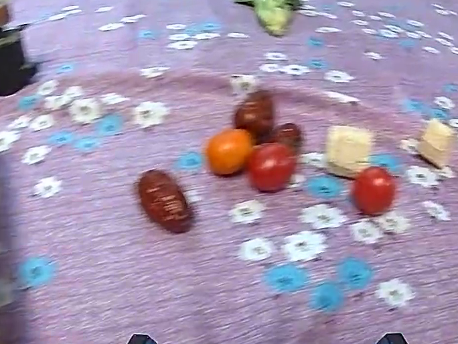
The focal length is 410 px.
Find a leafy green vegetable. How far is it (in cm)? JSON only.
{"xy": [273, 1], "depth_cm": 46.3}
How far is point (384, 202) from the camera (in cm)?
25.3
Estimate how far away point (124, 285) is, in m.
0.22
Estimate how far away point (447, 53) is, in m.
0.47
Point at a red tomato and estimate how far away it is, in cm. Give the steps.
Location: (373, 186)
Endpoints: (373, 166), (373, 215)
Size in pixels = 215 - 166 = 49 px
Physical size ≈ 3.1 cm
Distance = focal length × physical size / size in pixels = 410 × 3.1 / 49 = 25.9 cm
